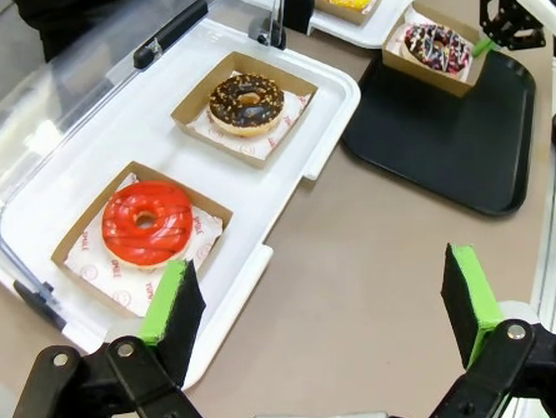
Comparing the red donut located at (148, 219) with the chocolate-glazed donut located at (248, 101), the object at greater depth is the chocolate-glazed donut.
From the viewpoint of this photo, the black tray located at (461, 148) is 57.5 centimeters away.
The true width of the chocolate-glazed donut located at (248, 101) is 8.9 centimeters.
distance from the chocolate-glazed donut located at (248, 101) to the black tray located at (461, 148) is roughly 28.5 centimeters
